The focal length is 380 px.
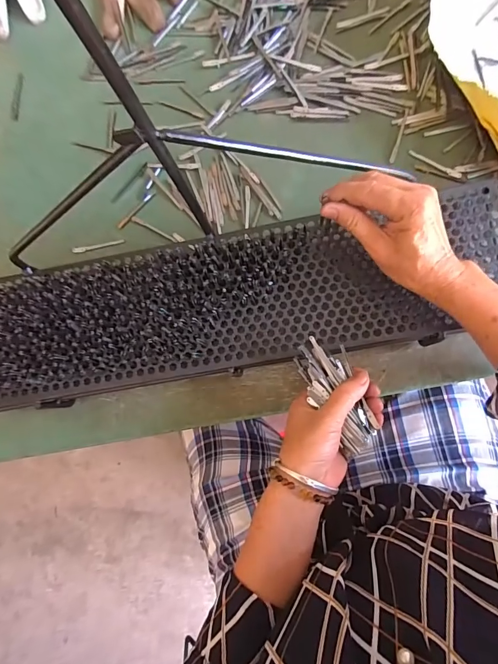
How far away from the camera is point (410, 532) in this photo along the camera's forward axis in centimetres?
29.4

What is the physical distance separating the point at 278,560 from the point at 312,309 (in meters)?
0.232

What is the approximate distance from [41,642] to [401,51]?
158.7 cm

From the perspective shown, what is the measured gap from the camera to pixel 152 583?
1.052 meters

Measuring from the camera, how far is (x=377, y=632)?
0.227 metres

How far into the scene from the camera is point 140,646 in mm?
1029

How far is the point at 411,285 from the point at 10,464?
4.067 feet

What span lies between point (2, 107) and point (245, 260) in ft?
1.449

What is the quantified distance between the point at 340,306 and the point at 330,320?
1.7 centimetres

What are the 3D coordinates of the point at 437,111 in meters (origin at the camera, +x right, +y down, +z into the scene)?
(0.232, -0.265, 0.464)

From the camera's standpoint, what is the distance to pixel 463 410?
44.3 centimetres

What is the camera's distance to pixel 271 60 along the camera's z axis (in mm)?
503

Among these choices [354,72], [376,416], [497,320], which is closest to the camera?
[497,320]

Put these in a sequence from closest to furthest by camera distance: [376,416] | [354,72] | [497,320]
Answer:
[497,320]
[376,416]
[354,72]

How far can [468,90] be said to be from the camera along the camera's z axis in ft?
1.327

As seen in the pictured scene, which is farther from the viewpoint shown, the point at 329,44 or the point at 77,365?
the point at 329,44

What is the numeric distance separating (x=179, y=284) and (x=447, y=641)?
1.159ft

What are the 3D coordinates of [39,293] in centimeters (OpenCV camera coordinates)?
(-22.0, -3.8, 42.1)

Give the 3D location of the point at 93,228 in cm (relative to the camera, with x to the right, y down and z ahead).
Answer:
(-19.9, -13.2, 51.8)

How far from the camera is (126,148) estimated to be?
0.267 meters

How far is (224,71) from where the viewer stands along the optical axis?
51.6 centimetres

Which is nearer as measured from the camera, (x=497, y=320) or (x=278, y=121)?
(x=497, y=320)

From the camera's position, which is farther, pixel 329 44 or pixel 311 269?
pixel 329 44
